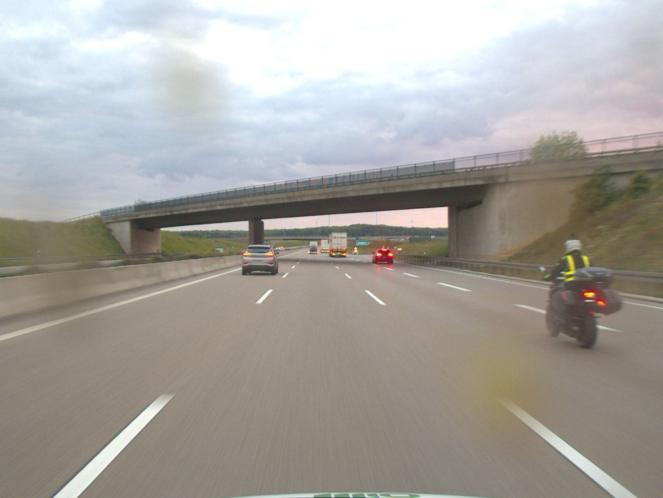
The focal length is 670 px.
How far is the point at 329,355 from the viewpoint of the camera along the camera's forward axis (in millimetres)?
9381

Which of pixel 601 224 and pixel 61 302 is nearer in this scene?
pixel 61 302

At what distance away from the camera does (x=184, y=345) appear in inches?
402

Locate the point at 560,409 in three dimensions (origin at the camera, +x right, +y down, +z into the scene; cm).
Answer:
(215, 144, 631)

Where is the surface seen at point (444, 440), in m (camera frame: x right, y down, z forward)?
(0.89, 1.44, 5.29)

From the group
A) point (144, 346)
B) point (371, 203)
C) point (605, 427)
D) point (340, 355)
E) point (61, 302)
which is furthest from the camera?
point (371, 203)

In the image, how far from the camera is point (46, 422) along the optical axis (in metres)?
5.68

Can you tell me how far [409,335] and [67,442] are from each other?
7.17 meters

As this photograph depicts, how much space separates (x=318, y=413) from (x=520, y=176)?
46777mm

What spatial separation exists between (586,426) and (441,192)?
55679 millimetres

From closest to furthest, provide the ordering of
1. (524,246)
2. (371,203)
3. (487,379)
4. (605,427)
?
1. (605,427)
2. (487,379)
3. (524,246)
4. (371,203)

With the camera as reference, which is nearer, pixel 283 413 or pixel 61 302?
pixel 283 413

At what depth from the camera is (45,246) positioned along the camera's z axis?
77963 millimetres

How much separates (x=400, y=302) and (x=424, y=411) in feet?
41.2

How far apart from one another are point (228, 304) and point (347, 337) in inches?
269

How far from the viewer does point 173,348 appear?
9808mm

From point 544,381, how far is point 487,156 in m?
46.6

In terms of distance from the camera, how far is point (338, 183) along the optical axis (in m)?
66.5

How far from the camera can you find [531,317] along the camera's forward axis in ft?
48.9

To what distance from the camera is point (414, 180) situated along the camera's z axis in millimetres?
58115

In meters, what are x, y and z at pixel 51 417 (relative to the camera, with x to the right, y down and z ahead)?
(-2.44, 1.40, 5.84)

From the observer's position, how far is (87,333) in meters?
11.6

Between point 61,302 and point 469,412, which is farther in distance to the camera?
point 61,302
